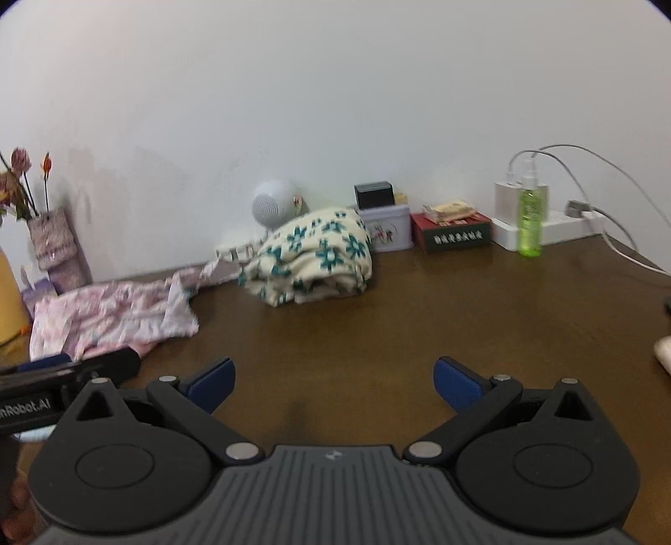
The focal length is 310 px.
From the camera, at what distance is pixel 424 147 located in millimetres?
458

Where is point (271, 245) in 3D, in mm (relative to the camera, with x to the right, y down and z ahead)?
(-83, -50, 392)

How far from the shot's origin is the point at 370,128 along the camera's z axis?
460mm

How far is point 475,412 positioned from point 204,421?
68 millimetres

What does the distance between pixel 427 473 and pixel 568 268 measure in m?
0.38

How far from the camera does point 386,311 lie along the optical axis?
306 millimetres

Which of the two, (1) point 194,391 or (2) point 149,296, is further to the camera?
(2) point 149,296

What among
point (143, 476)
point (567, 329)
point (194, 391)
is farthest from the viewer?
point (567, 329)

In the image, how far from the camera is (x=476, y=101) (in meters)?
0.41

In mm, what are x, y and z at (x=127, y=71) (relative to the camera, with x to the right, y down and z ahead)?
(-453, -463, 446)

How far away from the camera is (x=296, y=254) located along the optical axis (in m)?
0.33

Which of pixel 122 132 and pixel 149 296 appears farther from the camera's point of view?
pixel 122 132

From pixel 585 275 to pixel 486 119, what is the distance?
0.29 metres

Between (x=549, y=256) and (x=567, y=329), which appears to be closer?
(x=567, y=329)

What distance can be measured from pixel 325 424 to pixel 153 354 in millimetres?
226

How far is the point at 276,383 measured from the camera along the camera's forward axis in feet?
0.77

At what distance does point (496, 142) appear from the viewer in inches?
16.85

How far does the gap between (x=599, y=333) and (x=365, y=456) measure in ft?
0.86

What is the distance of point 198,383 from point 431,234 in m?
0.38

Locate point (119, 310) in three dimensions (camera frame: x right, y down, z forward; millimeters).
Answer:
(-282, 34, 336)

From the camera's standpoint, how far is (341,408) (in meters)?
0.20

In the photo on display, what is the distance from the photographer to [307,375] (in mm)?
239

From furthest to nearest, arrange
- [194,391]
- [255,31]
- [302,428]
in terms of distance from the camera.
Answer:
[255,31]
[302,428]
[194,391]
